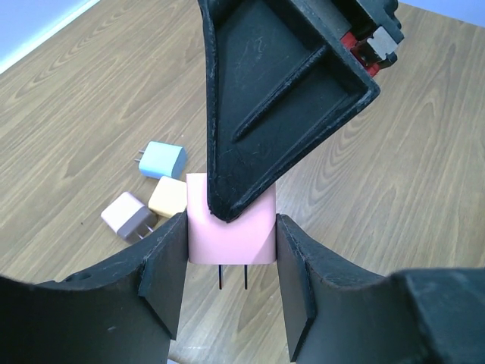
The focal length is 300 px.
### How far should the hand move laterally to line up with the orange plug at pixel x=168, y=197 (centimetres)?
left 7.7

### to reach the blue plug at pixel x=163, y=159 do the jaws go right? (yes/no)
no

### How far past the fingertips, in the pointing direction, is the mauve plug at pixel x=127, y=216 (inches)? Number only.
3.7

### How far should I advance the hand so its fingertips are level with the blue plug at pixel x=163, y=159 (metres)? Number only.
0.162

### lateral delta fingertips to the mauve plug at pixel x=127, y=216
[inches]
left 4.7

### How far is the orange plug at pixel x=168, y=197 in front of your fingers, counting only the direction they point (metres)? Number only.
0.114

